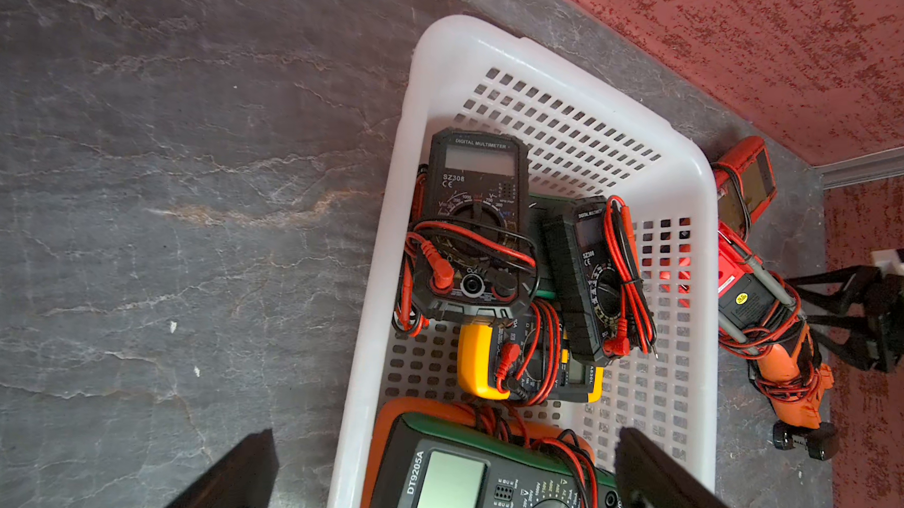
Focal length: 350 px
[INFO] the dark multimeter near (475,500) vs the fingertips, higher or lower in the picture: lower
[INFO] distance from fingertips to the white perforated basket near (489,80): 19.6 centimeters
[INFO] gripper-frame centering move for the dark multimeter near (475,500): right 1.8 centimeters, then down 11.4 centimeters
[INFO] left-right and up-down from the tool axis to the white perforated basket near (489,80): right 2.9 centimeters, then up 7.6 centimeters
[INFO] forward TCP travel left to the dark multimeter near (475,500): 5.1 centimeters
